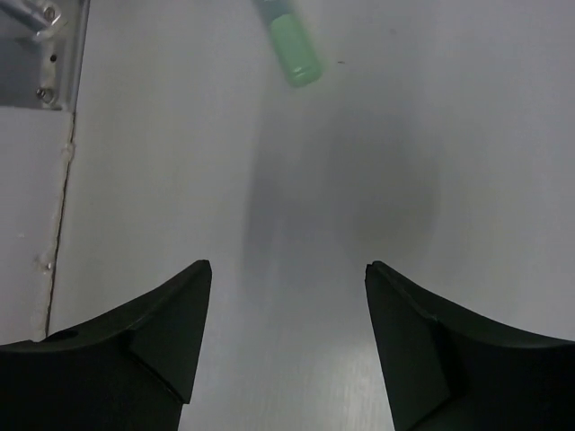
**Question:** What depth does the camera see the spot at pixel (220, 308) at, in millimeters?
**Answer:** 255 mm

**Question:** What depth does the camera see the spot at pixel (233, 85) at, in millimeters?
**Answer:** 257 mm

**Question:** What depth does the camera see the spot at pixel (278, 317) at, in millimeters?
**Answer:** 247 mm

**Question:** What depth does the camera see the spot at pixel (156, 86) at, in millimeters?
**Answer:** 268 mm

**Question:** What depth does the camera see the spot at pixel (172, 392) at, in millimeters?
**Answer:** 103 mm

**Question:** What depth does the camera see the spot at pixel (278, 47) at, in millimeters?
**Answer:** 248 mm

